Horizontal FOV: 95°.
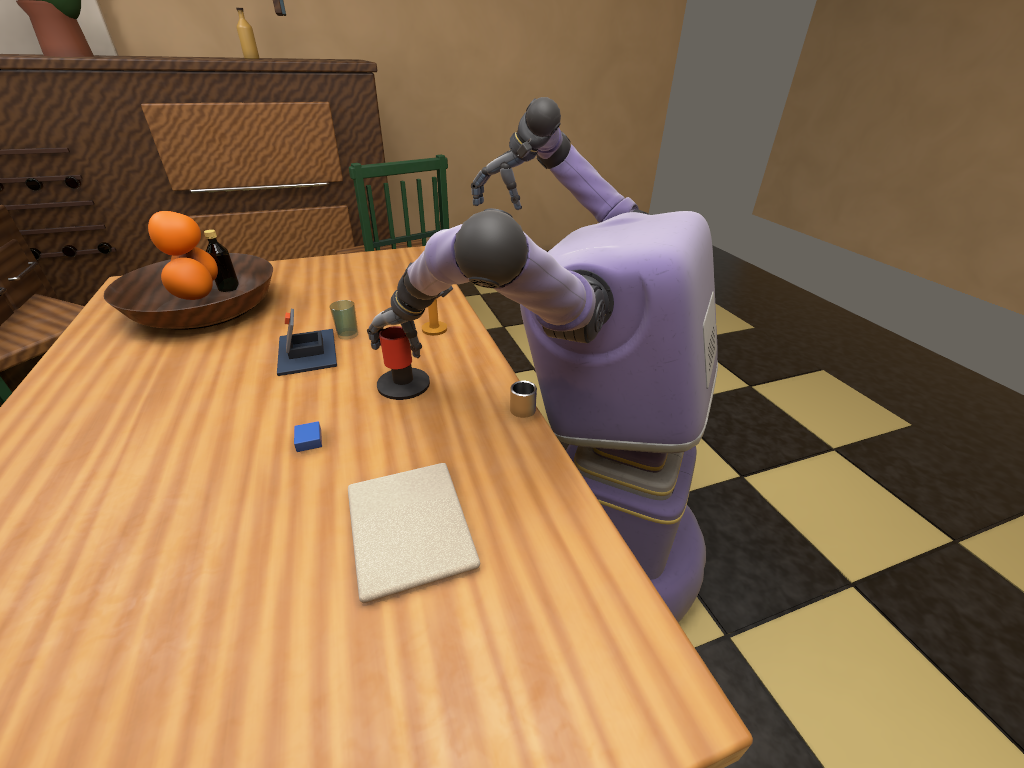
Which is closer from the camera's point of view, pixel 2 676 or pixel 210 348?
pixel 2 676

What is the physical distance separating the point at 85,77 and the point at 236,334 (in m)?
1.71

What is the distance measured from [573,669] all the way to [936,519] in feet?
6.27

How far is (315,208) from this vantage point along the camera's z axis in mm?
2500

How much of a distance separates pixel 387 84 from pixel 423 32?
14.80 inches

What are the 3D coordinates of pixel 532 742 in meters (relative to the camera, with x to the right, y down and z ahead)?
(0.022, 0.389, 0.514)

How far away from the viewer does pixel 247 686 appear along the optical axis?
55.3 centimetres

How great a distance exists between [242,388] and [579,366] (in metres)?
0.73

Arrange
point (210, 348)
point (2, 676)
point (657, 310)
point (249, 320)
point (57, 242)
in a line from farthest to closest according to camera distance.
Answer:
point (57, 242), point (249, 320), point (210, 348), point (657, 310), point (2, 676)

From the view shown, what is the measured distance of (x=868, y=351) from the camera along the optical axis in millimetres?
2761

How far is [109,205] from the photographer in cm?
221.3

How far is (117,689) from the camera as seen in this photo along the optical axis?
0.55 metres

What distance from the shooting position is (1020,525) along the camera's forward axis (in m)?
1.74

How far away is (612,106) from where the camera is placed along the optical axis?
11.790 feet

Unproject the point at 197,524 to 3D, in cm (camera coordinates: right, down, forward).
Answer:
(-49.1, 22.0, 73.9)

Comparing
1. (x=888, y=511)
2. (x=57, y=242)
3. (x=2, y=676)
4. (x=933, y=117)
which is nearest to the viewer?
(x=2, y=676)

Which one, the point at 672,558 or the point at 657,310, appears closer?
the point at 657,310

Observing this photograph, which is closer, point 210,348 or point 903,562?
point 210,348

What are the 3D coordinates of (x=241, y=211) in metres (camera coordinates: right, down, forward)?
(-1.377, -0.878, 2.408)

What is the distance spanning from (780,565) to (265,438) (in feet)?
5.27

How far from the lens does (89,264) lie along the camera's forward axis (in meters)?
2.31

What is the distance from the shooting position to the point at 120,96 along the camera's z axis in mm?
2024

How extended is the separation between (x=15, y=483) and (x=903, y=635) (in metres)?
2.17
